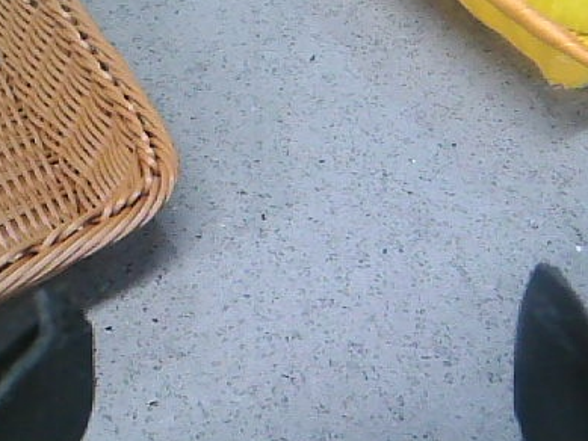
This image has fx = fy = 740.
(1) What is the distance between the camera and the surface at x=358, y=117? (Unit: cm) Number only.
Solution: 40.5
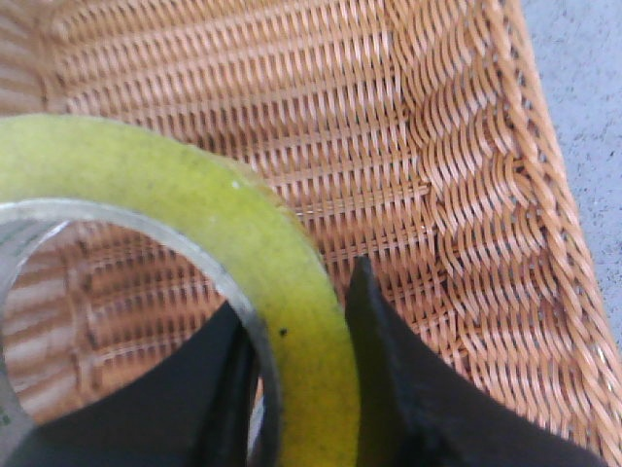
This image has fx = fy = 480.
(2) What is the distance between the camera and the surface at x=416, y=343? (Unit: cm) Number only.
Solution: 9.0
